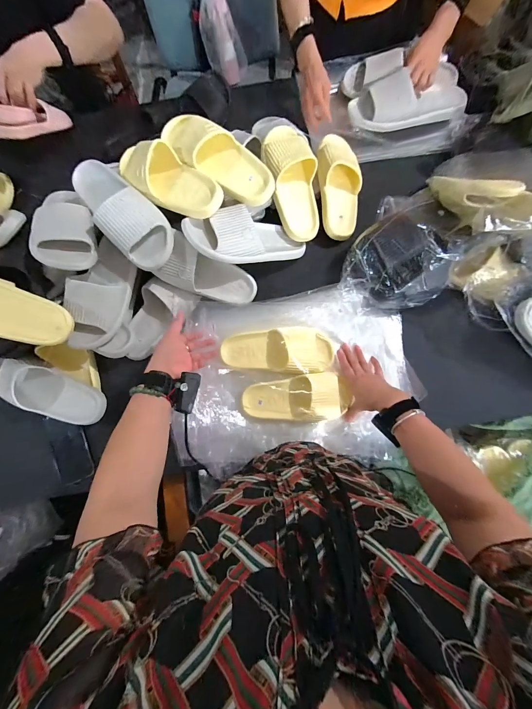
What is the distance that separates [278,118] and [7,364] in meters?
0.858

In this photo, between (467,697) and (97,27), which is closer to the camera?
(467,697)

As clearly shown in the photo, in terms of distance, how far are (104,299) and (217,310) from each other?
234 millimetres

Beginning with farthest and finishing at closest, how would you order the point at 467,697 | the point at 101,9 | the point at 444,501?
the point at 101,9
the point at 444,501
the point at 467,697

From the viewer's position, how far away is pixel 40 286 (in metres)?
0.579

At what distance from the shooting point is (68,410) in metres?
0.665

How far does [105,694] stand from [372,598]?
180mm

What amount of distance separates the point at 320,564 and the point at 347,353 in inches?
18.32

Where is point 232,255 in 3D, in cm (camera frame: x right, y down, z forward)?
(-7.0, -20.4, 58.1)

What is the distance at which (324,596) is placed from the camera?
211 mm

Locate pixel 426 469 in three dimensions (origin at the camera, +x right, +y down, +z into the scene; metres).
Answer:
(0.239, 0.170, 0.419)

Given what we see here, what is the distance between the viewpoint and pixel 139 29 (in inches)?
64.25

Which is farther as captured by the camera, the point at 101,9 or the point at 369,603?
the point at 101,9

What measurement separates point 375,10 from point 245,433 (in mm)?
1070

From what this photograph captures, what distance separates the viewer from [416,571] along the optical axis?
8.70 inches

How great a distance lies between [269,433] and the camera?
60.0 centimetres

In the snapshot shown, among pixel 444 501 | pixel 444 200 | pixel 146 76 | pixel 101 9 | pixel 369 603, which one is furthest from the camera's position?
pixel 146 76

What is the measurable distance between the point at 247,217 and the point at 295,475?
1.626 ft

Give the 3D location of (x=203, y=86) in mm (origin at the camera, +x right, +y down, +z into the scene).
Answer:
(-158, -684, 719)

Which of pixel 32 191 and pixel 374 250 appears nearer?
pixel 374 250

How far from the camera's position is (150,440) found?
0.425 m

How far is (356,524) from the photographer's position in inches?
10.27

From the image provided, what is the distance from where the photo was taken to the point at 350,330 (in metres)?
0.643
